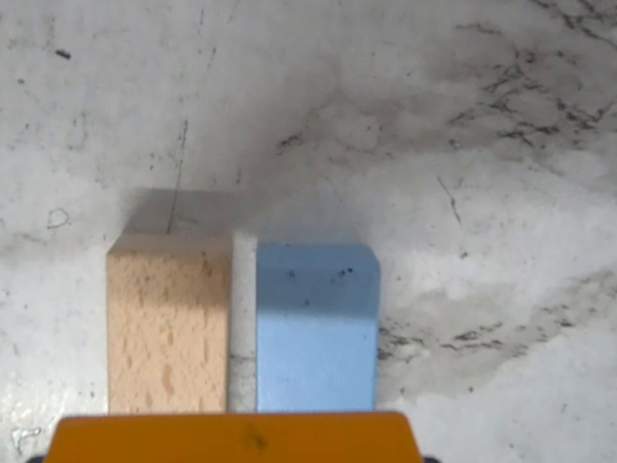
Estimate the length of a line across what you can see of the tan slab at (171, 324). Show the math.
Actual size ~ 2.8 cm
Edge pixels: (108, 324), (228, 324)
Size in the image = 228 - 108 = 120 px
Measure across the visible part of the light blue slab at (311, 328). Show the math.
Actual size ~ 2.8 cm
Edge pixels: (257, 328), (377, 328)
Size in the image = 377 - 257 = 120 px
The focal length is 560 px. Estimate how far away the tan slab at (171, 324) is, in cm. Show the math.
Depth = focal length * actual size / size in the image = 560 * 2.8 / 120 = 13.1 cm
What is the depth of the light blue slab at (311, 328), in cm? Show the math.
Depth = focal length * actual size / size in the image = 560 * 2.8 / 120 = 13.1 cm
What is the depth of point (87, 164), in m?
0.141
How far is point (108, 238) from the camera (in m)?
0.144
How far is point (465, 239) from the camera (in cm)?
14.0
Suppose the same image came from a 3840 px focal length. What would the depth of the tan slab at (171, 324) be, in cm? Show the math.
Depth = focal length * actual size / size in the image = 3840 * 2.8 / 120 = 89.6 cm
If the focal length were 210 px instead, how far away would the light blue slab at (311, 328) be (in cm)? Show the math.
Depth = focal length * actual size / size in the image = 210 * 2.8 / 120 = 4.9 cm
